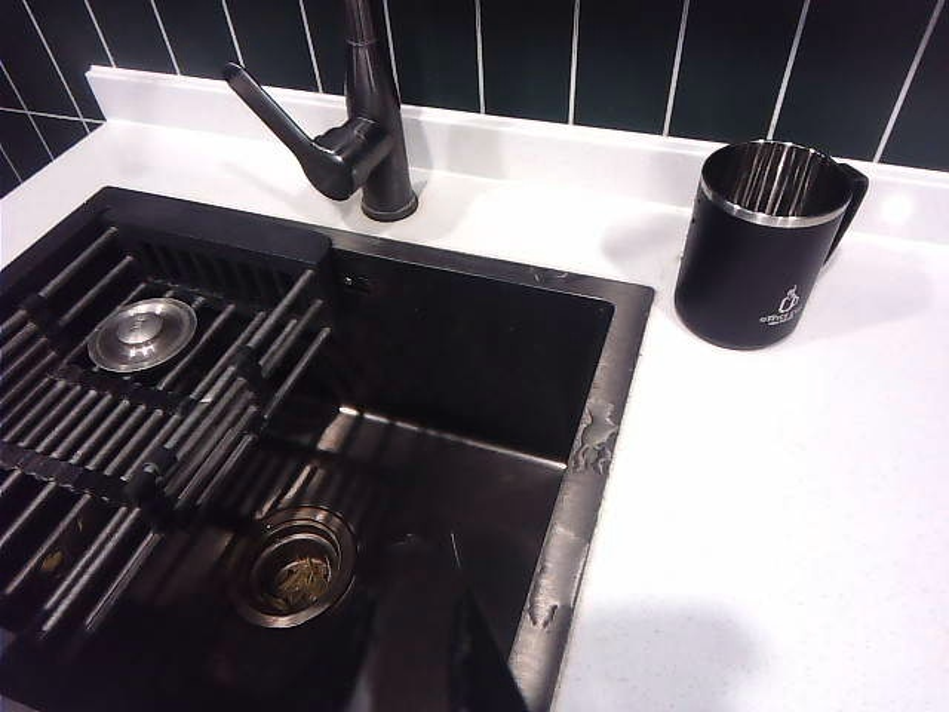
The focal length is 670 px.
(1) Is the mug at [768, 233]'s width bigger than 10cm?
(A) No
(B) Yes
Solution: A
